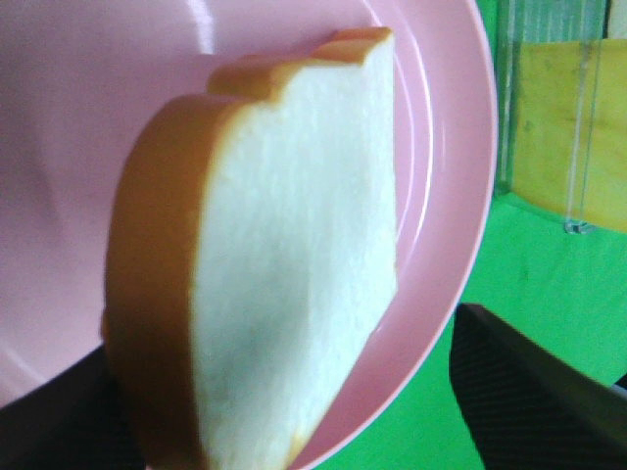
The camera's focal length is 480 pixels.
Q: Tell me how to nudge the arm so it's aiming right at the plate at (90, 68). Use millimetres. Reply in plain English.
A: Needs 58 mm to the left and 63 mm up to point at the plate.
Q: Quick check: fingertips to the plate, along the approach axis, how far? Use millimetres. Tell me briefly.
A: 33 mm more.
